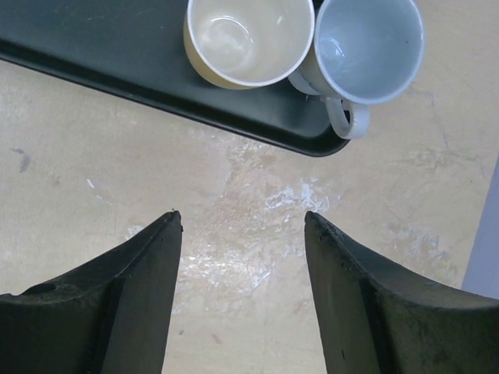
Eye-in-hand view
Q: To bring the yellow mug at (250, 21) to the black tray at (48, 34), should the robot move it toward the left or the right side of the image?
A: Left
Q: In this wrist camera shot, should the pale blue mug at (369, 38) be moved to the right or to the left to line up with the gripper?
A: Left
